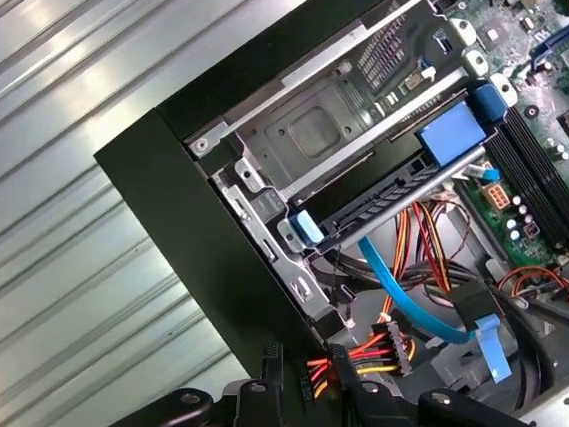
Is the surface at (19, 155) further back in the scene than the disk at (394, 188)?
yes
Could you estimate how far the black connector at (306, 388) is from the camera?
approximately 172 mm
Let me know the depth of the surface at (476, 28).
approximately 321 mm
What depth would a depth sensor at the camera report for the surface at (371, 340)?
approximately 180 mm
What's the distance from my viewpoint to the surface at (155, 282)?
approximately 353 mm
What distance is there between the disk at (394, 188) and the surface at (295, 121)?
approximately 166 mm
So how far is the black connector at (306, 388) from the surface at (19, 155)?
approximately 327 mm
